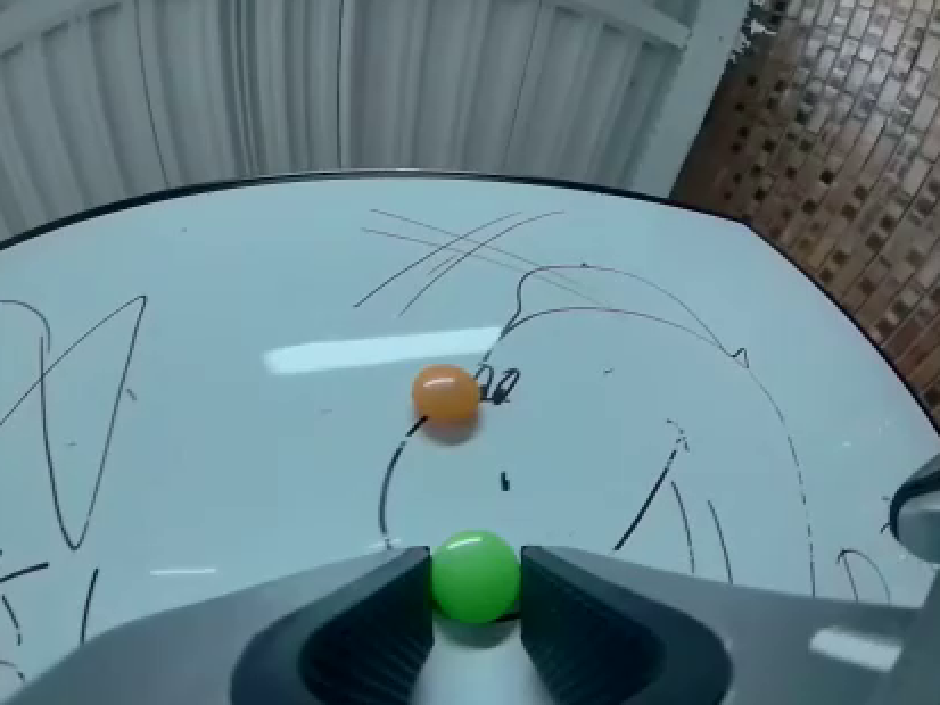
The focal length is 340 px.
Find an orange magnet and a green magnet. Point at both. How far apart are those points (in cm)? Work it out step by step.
Orange magnet: at (442, 396), depth ≈ 14.2 cm
Green magnet: at (476, 578), depth ≈ 11.0 cm
Gap across the image ≈ 6.4 cm
Depth gap = 14.2 - 11.0 = 3.2 cm
Total distance = √(gap across the image² + depth gap²) = √(6.4² + 3.2²) = 7.2 cm
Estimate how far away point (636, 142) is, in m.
1.43
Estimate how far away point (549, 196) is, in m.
0.35
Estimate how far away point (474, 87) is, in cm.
114.1
